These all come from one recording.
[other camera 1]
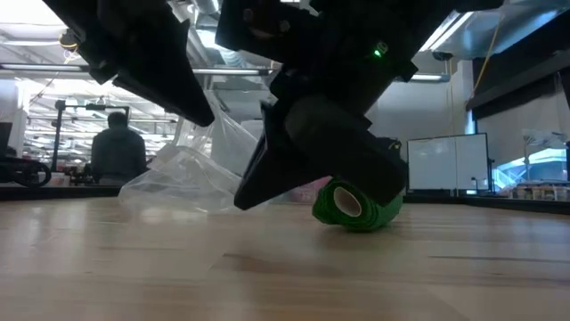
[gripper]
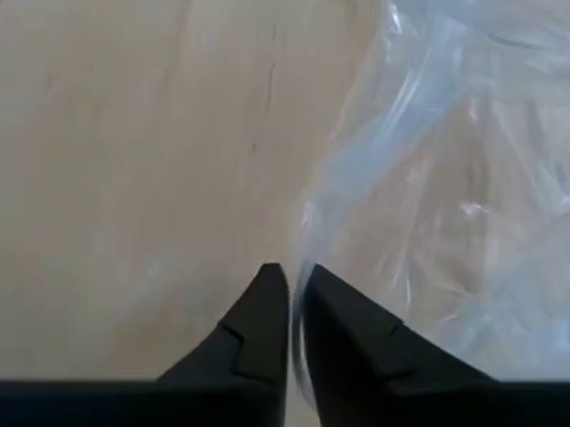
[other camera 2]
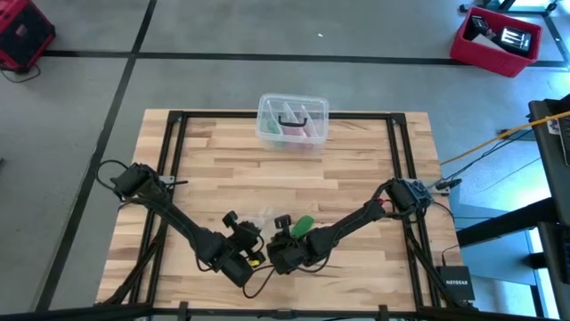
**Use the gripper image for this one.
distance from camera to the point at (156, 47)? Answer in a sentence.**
The camera depth at the point at (156, 47) is 0.121 metres.

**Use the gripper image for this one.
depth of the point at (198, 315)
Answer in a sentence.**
The distance from the camera to the point at (198, 315) is 0.113 metres.

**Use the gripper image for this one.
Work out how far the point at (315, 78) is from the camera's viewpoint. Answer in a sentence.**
The distance from the camera to the point at (315, 78) comes out to 0.147 metres.

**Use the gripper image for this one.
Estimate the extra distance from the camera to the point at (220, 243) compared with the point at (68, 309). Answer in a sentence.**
From the viewpoint, the point at (220, 243) is farther than the point at (68, 309) by approximately 0.021 metres.

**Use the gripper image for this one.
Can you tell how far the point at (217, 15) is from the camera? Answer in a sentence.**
The point at (217, 15) sits 0.133 metres from the camera.

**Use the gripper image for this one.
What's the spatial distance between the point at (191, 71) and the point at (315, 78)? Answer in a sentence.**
From the point at (191, 71) to the point at (315, 78) it is 0.041 metres.

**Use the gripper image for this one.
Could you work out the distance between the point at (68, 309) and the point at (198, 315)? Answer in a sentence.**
In the real scene, the point at (68, 309) and the point at (198, 315) are separated by 0.030 metres, point to point.

